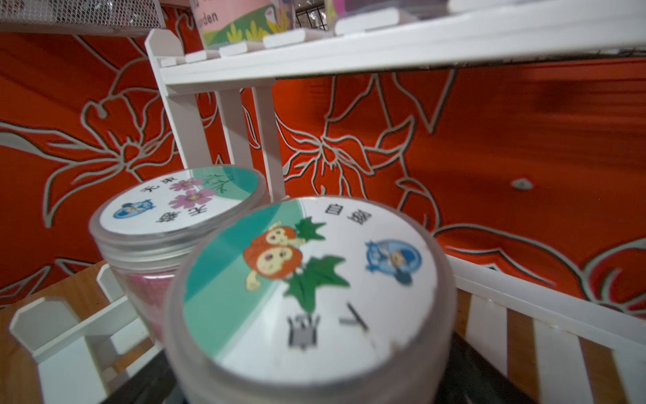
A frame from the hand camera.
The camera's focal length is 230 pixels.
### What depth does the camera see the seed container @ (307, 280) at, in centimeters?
about 6.5 cm

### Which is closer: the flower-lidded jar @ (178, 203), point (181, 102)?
the flower-lidded jar @ (178, 203)

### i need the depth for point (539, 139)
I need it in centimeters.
about 26.6 cm

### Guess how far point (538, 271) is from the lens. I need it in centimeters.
about 31.0 cm

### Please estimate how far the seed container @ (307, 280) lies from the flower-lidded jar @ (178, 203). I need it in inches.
about 3.2 in

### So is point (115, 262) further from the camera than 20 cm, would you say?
no

